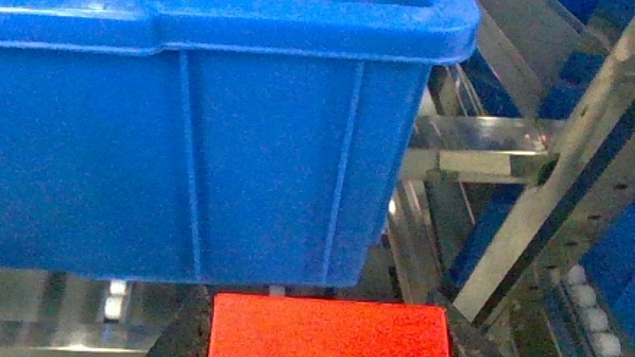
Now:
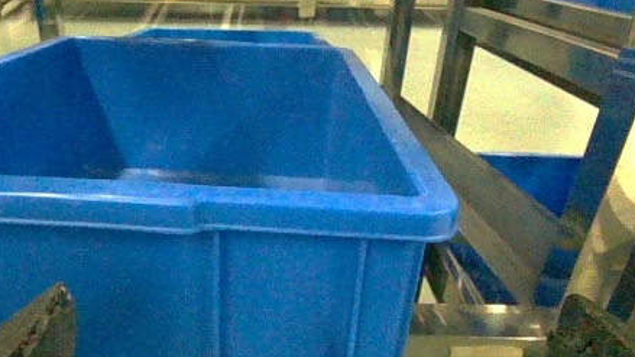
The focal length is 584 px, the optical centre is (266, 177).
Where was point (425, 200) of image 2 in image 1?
[440, 11]
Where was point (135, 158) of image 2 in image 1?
out of view
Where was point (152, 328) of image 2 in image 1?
[119, 158]
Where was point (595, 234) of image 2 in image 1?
[621, 47]
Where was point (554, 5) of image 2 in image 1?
out of view
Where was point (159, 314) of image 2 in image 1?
[125, 143]
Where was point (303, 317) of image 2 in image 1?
[287, 146]
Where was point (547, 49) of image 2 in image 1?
out of view
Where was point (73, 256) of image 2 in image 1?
[15, 80]
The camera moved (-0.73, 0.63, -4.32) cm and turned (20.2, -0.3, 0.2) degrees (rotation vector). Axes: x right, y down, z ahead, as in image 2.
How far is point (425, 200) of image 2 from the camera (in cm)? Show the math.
In image 1: (440, 11)
Lens distortion: small
Without the rotation = (440, 11) rotated by (-20.2, 0.3, -0.2) degrees = (437, 221)
Parallax in y = 221 - 200 = 21 px
Pixels from centre = 221 - 177 = 44 px
Depth = (focal length * move down - pixels from centre * move ahead) / parallax = (584 * 0.63 - 44 * (-4.32)) / 21 = (367.92 - (-190.08)) / 21 = 558 / 21 = 26.6 cm
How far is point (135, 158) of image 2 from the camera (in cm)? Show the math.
In image 1: out of view, so can't triangulate
Estimated depth ~ 75.1 cm
